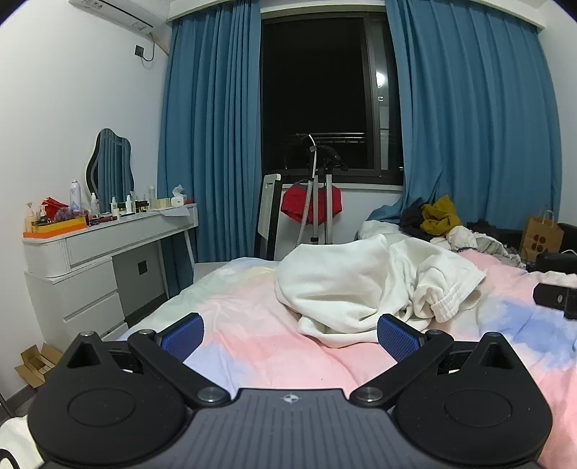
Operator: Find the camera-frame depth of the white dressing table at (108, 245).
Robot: ~3.9 feet
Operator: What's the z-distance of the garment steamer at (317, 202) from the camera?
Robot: ~5.8 feet
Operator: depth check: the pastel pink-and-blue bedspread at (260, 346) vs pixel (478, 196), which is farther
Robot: pixel (478, 196)
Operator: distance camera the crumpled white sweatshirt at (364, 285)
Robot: ~1.6 feet
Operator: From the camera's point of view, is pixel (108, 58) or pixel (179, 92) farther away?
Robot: pixel (179, 92)
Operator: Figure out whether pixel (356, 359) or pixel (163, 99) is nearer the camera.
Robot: pixel (356, 359)
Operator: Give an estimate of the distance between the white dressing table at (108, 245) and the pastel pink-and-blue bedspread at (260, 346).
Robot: ~3.9 feet
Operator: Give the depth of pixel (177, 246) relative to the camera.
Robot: ~7.0 feet
